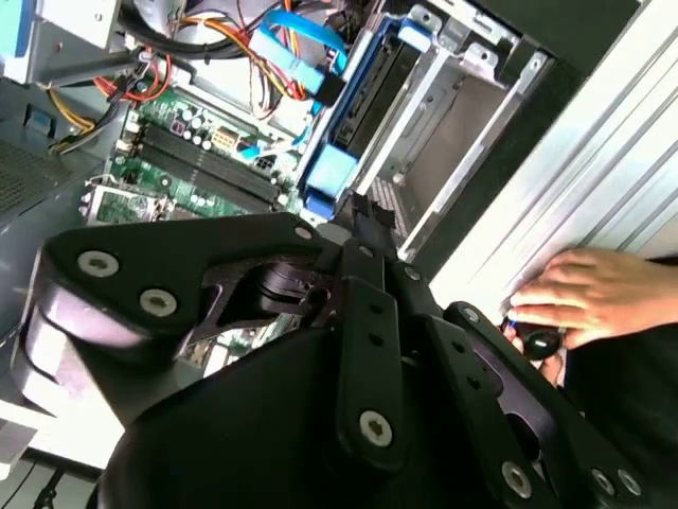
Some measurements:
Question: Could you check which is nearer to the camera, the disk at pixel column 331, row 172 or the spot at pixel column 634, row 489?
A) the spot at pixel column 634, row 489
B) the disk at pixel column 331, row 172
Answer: A

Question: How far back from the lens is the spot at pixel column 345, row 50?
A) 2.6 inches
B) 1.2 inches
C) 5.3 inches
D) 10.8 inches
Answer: D

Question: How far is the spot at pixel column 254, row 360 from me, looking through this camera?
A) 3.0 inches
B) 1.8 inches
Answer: A

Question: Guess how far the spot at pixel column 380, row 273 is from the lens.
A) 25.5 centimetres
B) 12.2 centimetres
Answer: B

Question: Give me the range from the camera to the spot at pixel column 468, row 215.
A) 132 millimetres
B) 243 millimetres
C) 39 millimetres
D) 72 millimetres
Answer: B

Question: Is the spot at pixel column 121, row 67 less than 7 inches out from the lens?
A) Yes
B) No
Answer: B

